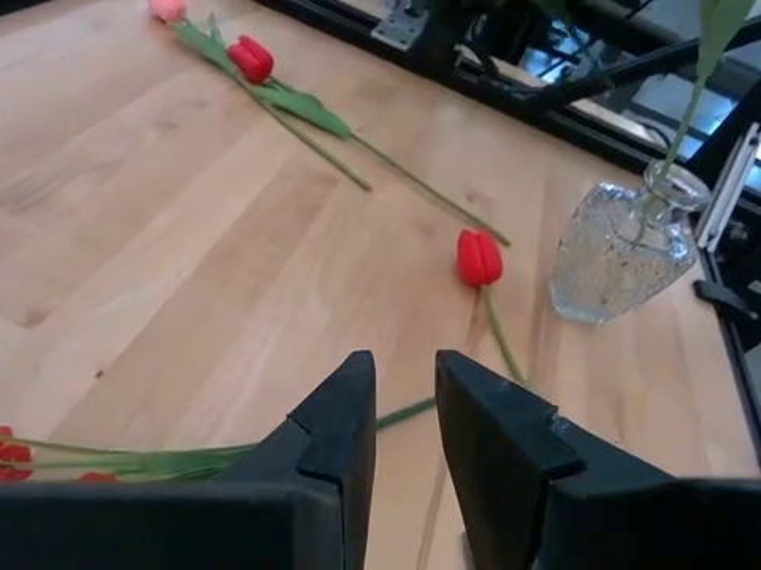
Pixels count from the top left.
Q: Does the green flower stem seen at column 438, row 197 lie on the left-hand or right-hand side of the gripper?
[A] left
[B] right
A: [B]
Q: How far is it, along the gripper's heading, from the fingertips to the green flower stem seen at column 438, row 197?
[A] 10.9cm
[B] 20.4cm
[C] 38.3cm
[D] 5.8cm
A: [C]
